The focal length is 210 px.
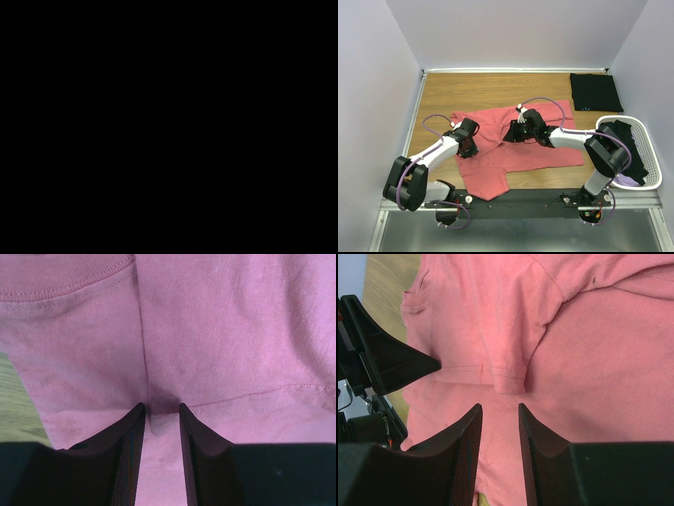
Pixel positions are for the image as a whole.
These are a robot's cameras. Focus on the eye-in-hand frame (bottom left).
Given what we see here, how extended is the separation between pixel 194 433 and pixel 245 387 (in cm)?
8.2

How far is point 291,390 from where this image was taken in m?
0.161

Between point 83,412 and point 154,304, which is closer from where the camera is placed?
point 154,304

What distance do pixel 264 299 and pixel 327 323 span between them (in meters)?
0.044

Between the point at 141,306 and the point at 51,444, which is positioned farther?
the point at 51,444

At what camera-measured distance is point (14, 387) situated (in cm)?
13.3

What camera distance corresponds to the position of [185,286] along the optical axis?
0.365 ft

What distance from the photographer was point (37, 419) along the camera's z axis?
149 mm

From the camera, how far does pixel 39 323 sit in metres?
0.110

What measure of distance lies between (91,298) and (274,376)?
0.135m

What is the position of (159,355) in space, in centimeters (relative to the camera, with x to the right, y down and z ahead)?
(-0.7, -1.8, 13.2)

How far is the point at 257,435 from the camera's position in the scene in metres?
0.189

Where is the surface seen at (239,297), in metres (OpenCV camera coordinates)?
(0.041, -0.050, 0.119)

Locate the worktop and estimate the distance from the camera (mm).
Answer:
(16, 395), 136 mm

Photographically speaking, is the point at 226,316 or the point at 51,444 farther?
the point at 51,444

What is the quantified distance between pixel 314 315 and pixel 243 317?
4.4 cm

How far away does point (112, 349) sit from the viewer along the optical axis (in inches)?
4.96

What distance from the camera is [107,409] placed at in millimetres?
150
